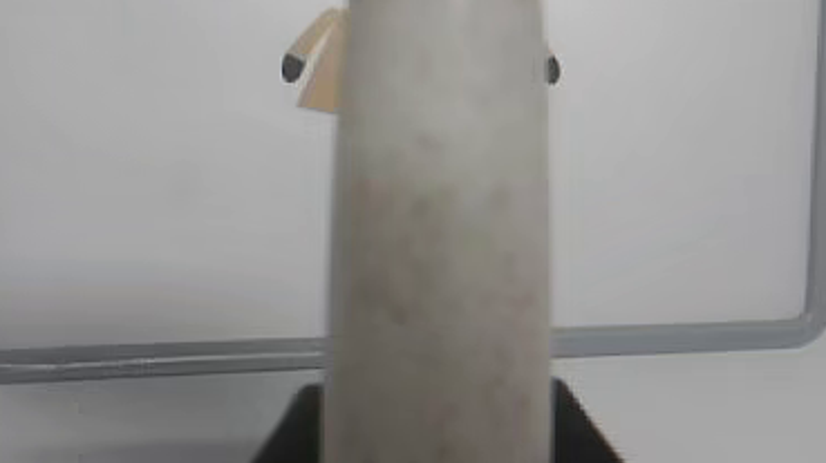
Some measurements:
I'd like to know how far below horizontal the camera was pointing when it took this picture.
81 degrees

